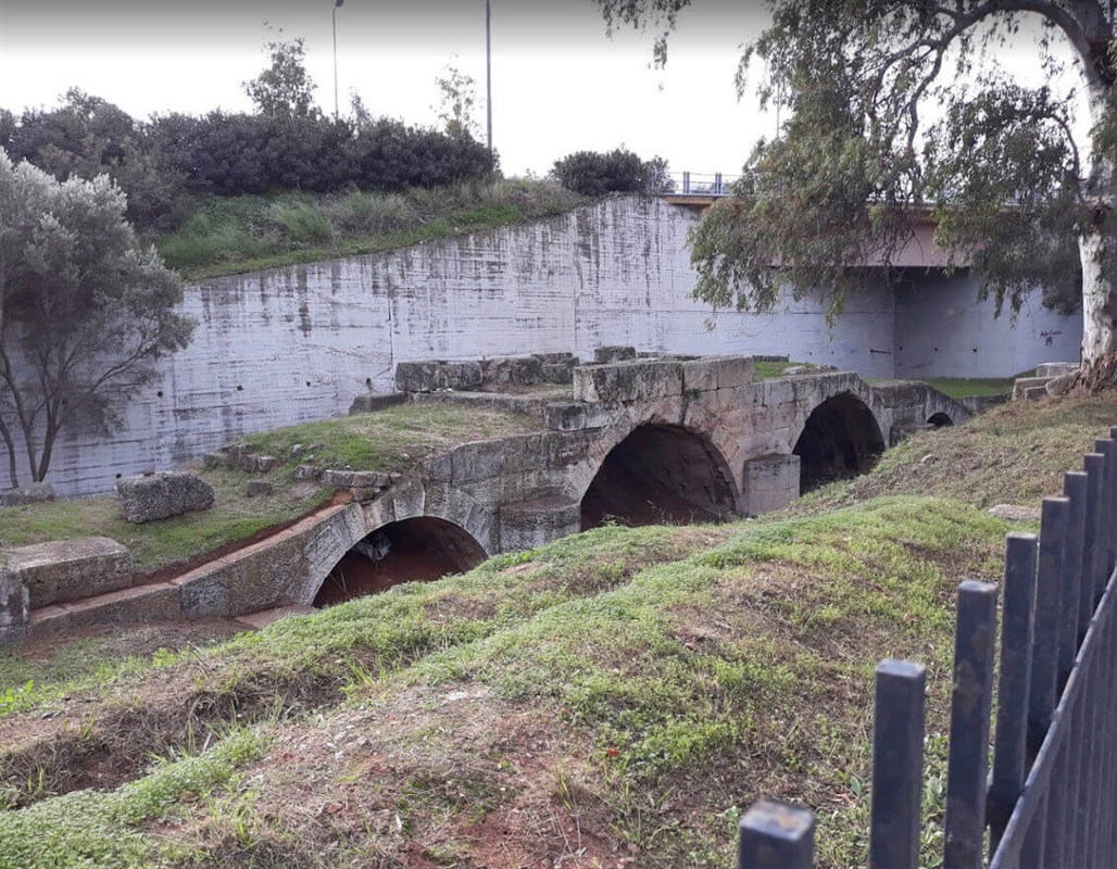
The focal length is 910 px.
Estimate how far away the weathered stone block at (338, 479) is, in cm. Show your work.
Edge pixels: (322, 473), (356, 473)
Physical size ≈ 37.2 cm
Size in pixels = 356 - 322 = 34 px
Depth = focal length · physical size / size in pixels = 910 · 37.2 / 34 = 995.6 cm
